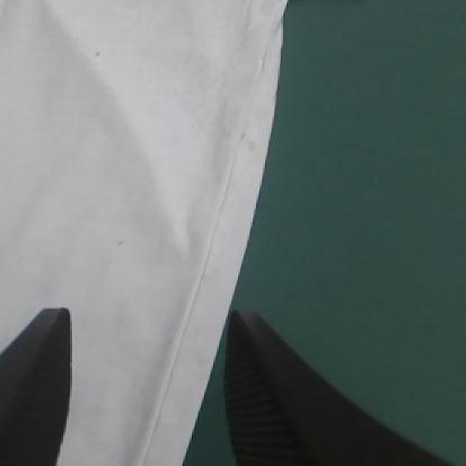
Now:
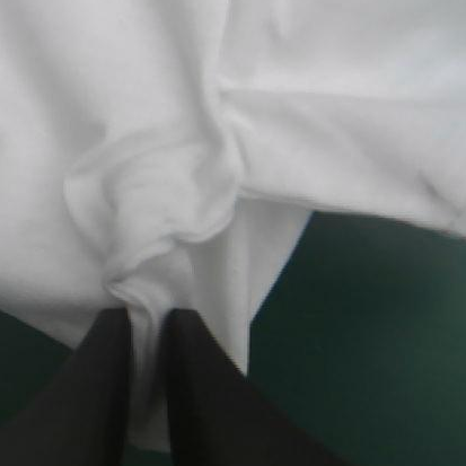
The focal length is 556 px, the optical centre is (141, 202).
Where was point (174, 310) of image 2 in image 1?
on the gripper
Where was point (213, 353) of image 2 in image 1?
on the gripper
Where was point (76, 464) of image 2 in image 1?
on the gripper
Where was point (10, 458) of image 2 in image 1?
on the gripper
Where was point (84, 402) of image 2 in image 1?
on the gripper
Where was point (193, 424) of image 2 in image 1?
on the gripper
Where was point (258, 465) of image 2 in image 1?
on the gripper
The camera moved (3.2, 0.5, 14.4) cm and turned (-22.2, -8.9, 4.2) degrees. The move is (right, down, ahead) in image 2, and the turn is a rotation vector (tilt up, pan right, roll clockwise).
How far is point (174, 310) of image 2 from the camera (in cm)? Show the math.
Match in image 1: it moves with the camera, so can't triangulate
Depth ≈ 12.0 cm
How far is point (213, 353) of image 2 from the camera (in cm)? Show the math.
Match in image 1: it moves with the camera, so can't triangulate
Depth ≈ 9.8 cm
